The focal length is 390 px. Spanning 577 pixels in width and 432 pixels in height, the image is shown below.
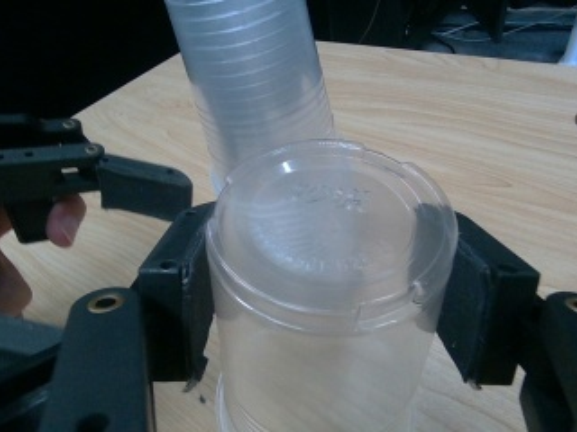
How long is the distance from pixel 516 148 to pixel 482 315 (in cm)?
27.7

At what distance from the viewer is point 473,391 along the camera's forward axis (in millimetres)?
189

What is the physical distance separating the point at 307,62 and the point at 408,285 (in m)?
0.108

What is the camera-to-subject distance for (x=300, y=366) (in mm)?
80

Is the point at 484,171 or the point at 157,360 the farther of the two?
the point at 484,171

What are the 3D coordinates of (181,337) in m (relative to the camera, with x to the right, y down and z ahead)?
(-0.021, 0.024, 0.077)

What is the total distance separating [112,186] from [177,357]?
0.354 feet

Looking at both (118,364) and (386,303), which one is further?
(386,303)

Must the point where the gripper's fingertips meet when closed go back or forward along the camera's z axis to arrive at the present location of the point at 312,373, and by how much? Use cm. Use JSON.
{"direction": "back", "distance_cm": 3.2}

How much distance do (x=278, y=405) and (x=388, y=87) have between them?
1.254ft

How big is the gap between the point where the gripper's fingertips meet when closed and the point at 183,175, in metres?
0.082

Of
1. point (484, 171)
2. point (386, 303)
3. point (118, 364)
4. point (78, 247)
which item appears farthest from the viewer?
point (78, 247)

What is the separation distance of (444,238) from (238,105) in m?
0.098

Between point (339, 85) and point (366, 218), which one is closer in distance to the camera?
point (366, 218)

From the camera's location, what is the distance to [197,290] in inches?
3.11

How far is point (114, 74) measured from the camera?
3.548 ft

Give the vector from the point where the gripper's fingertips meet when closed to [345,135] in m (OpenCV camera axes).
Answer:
(0.046, -0.082, 0.249)

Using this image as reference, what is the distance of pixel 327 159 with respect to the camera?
0.346ft

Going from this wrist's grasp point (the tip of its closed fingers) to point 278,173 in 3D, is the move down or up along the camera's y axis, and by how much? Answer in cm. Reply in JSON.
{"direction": "up", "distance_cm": 1.9}

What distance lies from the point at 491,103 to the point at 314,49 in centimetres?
26.2

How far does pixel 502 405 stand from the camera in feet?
0.601

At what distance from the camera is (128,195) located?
0.167 m

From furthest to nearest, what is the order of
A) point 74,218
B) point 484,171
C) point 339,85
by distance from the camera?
1. point 339,85
2. point 484,171
3. point 74,218

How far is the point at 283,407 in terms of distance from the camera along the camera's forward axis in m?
0.088

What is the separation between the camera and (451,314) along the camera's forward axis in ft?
0.290

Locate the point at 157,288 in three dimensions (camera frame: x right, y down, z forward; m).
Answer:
(-0.025, 0.014, 0.074)

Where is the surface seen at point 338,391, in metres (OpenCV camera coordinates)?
(0.010, 0.037, 0.083)
